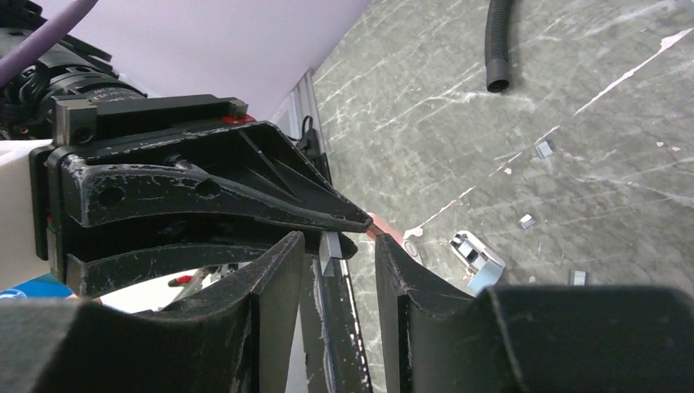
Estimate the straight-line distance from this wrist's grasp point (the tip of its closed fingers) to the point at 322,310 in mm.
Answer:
401

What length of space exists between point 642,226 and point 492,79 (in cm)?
20.3

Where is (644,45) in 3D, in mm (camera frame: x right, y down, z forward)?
(251, -129, 303)

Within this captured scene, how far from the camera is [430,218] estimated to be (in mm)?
425

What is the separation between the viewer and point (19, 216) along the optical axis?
4.94 inches

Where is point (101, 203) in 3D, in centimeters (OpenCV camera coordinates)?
(-8.5, 0.3, 11.8)

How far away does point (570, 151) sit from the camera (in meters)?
0.324

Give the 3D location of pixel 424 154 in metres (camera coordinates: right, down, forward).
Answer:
(0.093, -0.053, 0.466)

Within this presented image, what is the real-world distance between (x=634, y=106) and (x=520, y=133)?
0.316ft

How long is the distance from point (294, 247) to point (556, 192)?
0.285m

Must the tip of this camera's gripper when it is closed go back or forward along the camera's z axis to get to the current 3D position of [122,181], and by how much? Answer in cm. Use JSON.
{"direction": "back", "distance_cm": 3.0}

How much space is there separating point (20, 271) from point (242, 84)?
763 millimetres

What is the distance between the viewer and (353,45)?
2.335 ft

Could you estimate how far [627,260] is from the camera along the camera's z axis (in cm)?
26.7

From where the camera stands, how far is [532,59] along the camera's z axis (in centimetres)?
38.5

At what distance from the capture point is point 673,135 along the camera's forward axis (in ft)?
0.884

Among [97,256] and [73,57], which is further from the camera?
[73,57]

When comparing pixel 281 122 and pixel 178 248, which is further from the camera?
pixel 281 122

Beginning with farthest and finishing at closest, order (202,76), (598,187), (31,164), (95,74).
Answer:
(202,76)
(598,187)
(95,74)
(31,164)

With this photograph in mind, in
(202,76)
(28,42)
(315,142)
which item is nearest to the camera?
(28,42)

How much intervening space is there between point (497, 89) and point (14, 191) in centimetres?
41.1

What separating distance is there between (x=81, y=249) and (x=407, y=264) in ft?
0.399

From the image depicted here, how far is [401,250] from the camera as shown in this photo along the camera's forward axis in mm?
118

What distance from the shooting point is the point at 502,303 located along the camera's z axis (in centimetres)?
3.4

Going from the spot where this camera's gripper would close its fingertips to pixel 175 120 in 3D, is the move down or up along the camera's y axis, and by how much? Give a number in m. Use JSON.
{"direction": "up", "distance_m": 0.052}

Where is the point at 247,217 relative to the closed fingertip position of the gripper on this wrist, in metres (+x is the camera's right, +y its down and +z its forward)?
(-0.045, -0.008, 0.021)

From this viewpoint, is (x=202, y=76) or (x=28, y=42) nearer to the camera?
(x=28, y=42)
